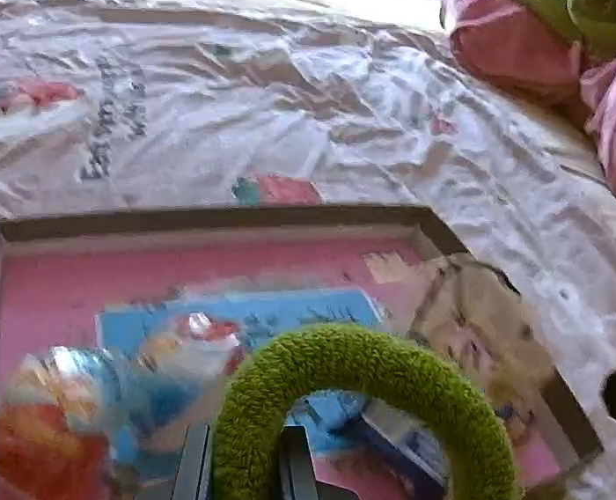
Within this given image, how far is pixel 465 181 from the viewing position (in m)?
0.53

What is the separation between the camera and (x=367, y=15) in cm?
111.1

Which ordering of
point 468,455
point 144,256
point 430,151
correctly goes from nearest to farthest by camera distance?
point 468,455, point 144,256, point 430,151

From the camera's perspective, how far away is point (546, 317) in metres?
0.38

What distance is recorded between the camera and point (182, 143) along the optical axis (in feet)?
1.51

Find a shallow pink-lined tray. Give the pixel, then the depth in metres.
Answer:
(208, 224), 0.350 metres

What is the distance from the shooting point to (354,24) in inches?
35.27

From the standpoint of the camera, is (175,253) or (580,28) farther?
(580,28)

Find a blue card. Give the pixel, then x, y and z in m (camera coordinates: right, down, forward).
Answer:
[260,315], at (-0.028, 0.038, 0.317)

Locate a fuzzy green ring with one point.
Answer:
(445, 403)

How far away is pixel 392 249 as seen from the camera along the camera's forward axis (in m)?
0.40

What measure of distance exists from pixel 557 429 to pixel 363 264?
0.561 feet

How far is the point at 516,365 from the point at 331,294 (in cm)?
12.9

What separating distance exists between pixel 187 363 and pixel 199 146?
0.945ft

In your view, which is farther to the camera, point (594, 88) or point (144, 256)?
point (594, 88)

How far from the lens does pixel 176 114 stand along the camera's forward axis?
50.0 cm

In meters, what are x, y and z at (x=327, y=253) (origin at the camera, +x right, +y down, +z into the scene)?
(0.014, 0.003, 0.376)

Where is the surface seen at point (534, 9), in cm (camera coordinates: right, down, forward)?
(41.5, -43.9, 85.5)

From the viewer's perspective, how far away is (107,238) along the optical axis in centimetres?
32.6

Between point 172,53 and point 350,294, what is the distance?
1.396 ft
